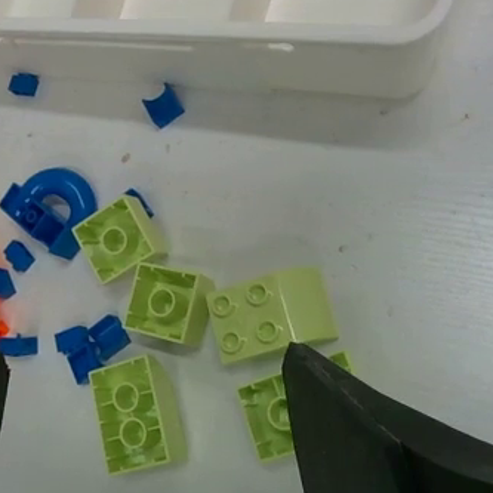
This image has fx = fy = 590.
[request] If the image were mirrored left to right before planning, on which side, right or left, would the blue arch-shaped plastic brick at column 24, row 205 appear?
[reply] right
[request] A vertical line sweeps across the photo from right to left. Which does it reach last, the lime green square lego at column 136, row 401 or the blue arch-shaped plastic brick at column 24, row 205?
[reply] the blue arch-shaped plastic brick
[request] Suppose the picture is rotated 270 degrees counterclockwise. Is the lime green square lego at column 136, row 401 then in the bottom or top half?
[reply] top
